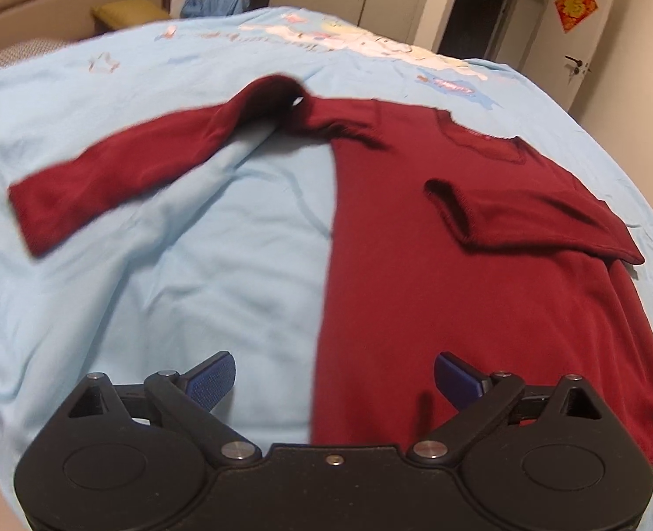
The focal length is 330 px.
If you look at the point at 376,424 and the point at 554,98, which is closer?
the point at 376,424

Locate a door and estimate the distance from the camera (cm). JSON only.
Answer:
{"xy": [563, 53], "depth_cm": 158.8}

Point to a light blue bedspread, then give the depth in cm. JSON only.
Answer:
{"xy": [178, 281], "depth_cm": 19.1}

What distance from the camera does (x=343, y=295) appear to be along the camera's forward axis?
0.208 meters

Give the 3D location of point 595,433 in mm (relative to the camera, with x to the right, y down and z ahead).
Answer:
(63, 39, 50)

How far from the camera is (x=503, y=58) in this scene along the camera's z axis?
9.585 ft

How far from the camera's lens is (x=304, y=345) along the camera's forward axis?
0.187 metres

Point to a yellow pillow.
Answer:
[125,12]

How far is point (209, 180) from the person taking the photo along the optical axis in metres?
0.238

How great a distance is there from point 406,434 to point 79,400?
15.3 centimetres

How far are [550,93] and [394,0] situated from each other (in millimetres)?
1486

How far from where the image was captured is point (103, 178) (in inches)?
8.20

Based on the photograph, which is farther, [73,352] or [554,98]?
[554,98]

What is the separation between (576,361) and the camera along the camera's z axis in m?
0.195

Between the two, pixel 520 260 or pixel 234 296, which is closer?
pixel 234 296

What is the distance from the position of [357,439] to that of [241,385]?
6.8 cm

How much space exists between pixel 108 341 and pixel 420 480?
0.174 m

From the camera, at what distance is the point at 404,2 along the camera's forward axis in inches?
81.34

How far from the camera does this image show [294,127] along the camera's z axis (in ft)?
1.098

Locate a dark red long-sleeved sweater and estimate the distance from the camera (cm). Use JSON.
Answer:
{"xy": [418, 246], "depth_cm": 25.7}

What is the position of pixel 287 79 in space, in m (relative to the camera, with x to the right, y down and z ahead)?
(-0.038, -0.175, 0.274)
